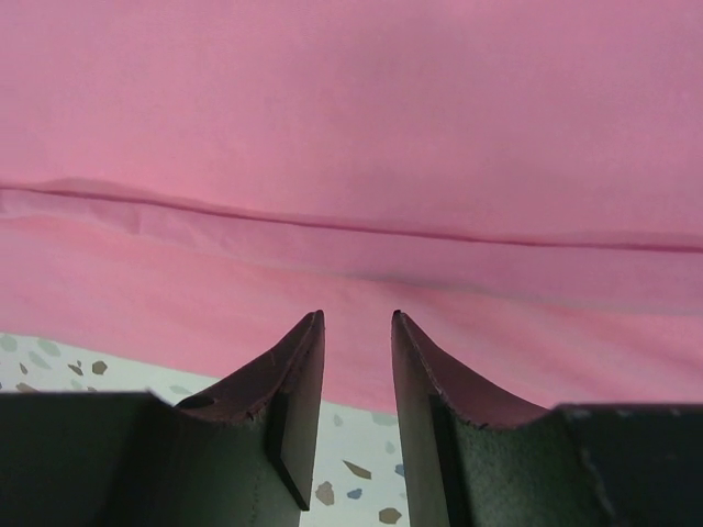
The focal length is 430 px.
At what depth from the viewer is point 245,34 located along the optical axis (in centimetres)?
15.9

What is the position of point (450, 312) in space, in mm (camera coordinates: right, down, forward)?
(39, 18, 187)

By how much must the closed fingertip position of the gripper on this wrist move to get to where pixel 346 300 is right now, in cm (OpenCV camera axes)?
(-0.5, -0.4, 4.7)

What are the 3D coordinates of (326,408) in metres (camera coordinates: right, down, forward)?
(-0.018, 0.073, 0.227)

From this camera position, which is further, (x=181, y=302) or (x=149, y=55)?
(x=181, y=302)

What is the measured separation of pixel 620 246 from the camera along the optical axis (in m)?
0.160

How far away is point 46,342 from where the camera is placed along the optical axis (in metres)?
0.258

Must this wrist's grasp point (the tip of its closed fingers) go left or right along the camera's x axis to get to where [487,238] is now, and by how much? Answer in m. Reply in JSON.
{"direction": "right", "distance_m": 0.052}

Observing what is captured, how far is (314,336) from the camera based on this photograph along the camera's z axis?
0.121 m

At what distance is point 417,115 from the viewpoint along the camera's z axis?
15.7 cm

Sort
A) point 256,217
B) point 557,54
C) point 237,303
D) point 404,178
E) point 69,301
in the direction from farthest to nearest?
point 69,301
point 237,303
point 256,217
point 404,178
point 557,54

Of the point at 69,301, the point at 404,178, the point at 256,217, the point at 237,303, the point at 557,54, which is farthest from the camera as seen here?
the point at 69,301

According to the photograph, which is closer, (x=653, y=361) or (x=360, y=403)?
(x=653, y=361)

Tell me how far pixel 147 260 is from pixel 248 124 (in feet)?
0.295

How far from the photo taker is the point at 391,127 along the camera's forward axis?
0.527 feet

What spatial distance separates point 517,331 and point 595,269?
0.040 m

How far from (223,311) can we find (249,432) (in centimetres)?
17.1

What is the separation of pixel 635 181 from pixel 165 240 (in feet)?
0.646

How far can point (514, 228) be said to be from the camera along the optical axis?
0.166m

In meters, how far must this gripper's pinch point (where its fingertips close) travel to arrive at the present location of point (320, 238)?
0.049

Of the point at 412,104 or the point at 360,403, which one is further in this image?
the point at 360,403

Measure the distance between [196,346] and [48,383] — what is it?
0.413ft

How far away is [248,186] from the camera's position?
185mm

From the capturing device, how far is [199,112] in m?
0.175

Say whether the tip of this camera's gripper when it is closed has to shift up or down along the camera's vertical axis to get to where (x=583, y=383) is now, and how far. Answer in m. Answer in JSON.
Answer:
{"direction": "down", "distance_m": 0.031}

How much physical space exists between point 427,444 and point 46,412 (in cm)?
5.5

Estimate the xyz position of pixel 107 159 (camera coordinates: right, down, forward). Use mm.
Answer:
(-116, -51, 195)
